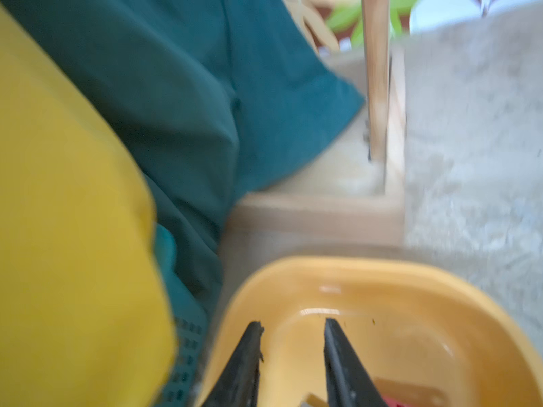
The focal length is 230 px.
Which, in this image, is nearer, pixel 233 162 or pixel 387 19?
pixel 387 19

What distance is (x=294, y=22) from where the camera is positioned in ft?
0.910

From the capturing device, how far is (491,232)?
6.83 inches

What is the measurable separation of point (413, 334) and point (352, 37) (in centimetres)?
50.5

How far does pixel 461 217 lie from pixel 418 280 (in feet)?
0.357

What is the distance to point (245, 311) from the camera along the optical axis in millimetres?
160

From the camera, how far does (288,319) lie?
0.190 meters

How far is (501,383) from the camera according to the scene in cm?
10.6

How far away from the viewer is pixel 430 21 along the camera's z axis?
1.290ft

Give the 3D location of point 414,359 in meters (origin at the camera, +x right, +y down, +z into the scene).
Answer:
(0.099, 0.100, 0.150)

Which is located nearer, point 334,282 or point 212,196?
point 334,282

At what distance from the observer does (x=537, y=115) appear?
0.213 metres

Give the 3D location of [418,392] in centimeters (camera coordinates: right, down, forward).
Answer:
(9.6, 11.4, 14.0)

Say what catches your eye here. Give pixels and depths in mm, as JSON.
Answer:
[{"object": "orange tray", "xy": [406, 317], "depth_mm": 159}]

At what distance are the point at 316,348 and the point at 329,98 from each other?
27.2cm

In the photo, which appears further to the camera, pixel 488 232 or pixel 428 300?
pixel 488 232

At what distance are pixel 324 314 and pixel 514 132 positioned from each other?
0.838 feet

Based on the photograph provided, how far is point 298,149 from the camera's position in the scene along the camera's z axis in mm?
285
